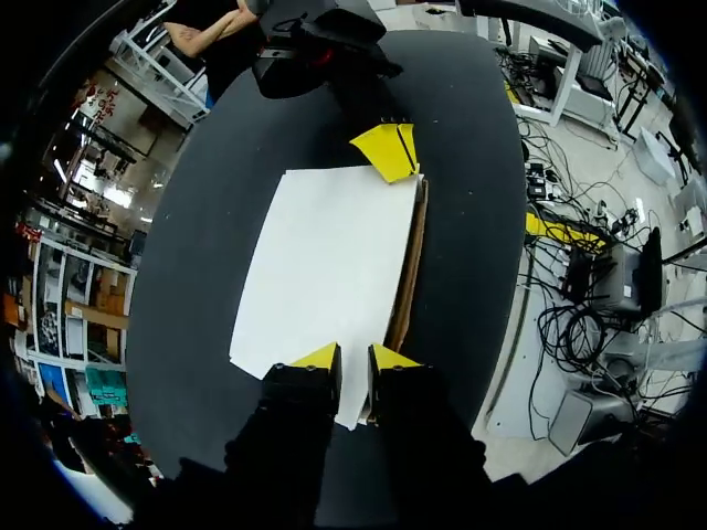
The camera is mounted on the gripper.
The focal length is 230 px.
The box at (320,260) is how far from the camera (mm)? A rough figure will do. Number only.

172

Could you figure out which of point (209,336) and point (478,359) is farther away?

point (209,336)

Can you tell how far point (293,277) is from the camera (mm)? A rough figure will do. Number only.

178

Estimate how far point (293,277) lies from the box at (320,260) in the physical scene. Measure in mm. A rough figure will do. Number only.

28

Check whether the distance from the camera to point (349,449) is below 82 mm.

No

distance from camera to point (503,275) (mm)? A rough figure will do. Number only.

171

